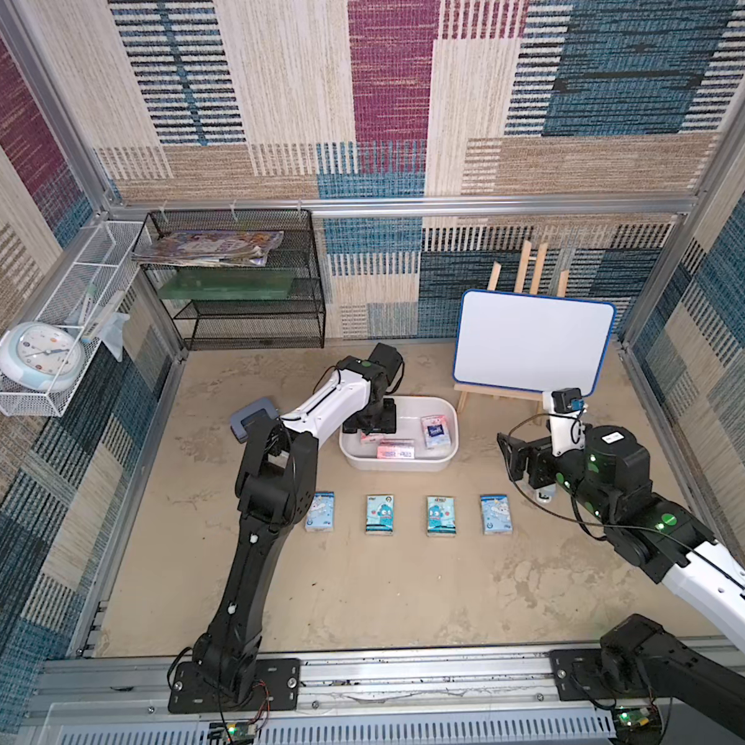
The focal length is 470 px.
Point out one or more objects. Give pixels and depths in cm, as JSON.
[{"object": "pink white tissue pack", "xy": [385, 451], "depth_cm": 92.7}, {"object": "pink blue tissue pack", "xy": [436, 433], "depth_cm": 101.5}, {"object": "blue framed whiteboard", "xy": [501, 339], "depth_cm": 95.4}, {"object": "green board on shelf", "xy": [184, 282], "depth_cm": 101.7}, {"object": "colourful magazine on shelf", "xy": [227, 248], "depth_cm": 87.2}, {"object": "black wire mesh shelf", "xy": [240, 279], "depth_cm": 108.5}]
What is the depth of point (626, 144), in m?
0.888
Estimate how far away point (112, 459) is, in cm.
96.7
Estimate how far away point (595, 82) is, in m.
0.802
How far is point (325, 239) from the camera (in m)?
1.037
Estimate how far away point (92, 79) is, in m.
0.780
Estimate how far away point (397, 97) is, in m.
0.810
